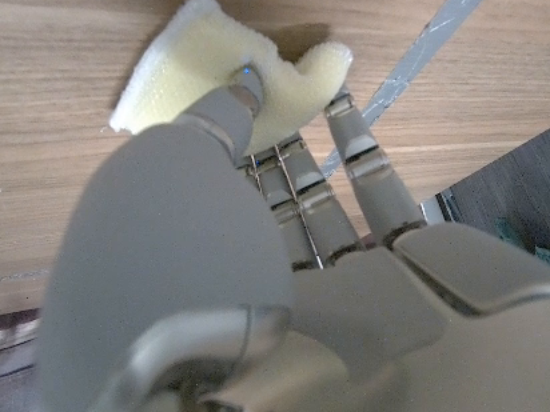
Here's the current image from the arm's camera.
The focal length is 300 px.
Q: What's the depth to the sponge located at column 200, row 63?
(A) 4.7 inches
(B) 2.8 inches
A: A
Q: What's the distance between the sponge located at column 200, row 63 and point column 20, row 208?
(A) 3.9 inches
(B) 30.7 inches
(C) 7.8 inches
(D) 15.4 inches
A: C
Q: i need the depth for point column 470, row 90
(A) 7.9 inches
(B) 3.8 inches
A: A
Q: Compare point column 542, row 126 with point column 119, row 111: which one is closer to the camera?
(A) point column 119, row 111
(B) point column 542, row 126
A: A
